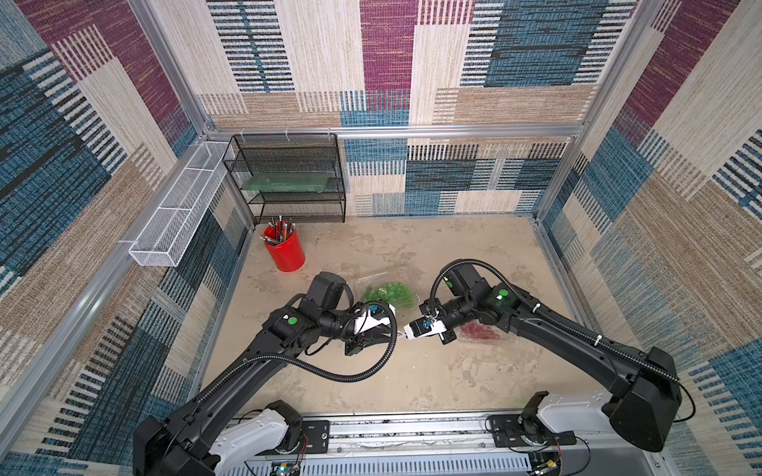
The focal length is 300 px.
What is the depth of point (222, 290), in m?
1.053
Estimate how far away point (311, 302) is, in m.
0.575
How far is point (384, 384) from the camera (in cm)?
83.1
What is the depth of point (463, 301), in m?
0.633
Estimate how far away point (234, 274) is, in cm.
113.3
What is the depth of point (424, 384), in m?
0.824
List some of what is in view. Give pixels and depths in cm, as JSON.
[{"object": "aluminium base rail", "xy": [458, 444], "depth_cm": 74.1}, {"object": "green tray on shelf", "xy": [264, 182], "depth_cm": 100.0}, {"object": "red pen cup", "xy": [282, 242], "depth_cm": 97.2}, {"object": "black wire mesh shelf", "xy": [278, 175], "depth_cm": 109.2}, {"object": "pens in cup", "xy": [279, 232], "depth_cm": 101.1}]
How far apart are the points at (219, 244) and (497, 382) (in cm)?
98.1
